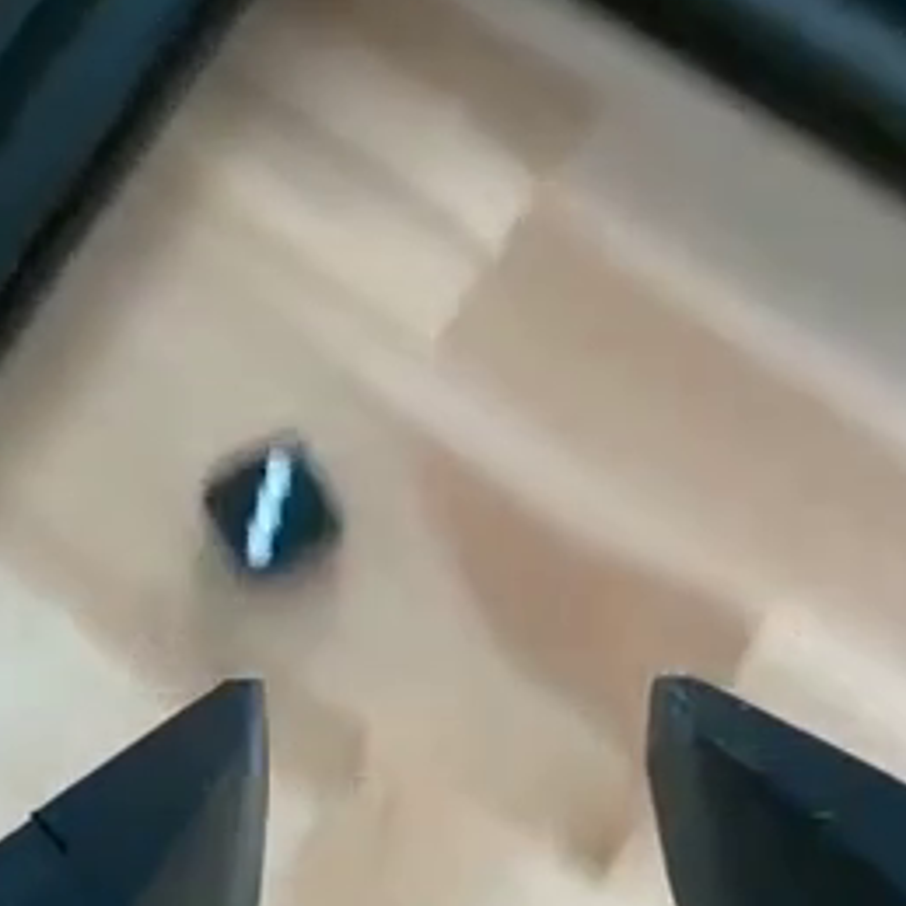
- viewer distance to the small black die near [271, 512]: 5.2 in
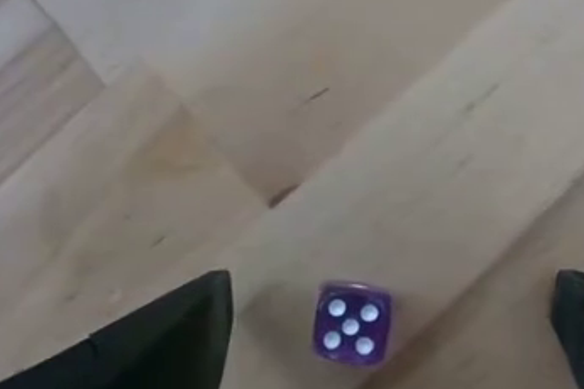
- viewer distance to the tiny purple cube near [351, 335]: 3.8 in
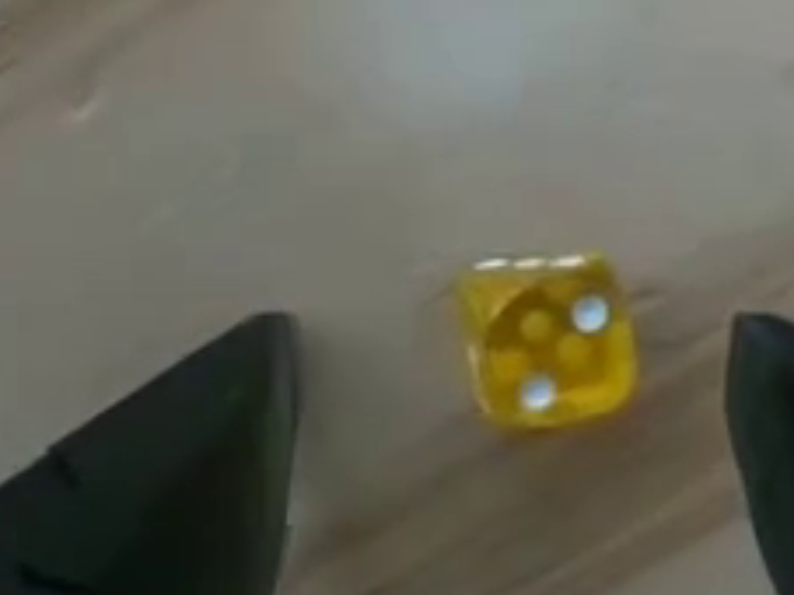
- viewer distance to the tiny yellow die near [543, 306]: 4.2 in
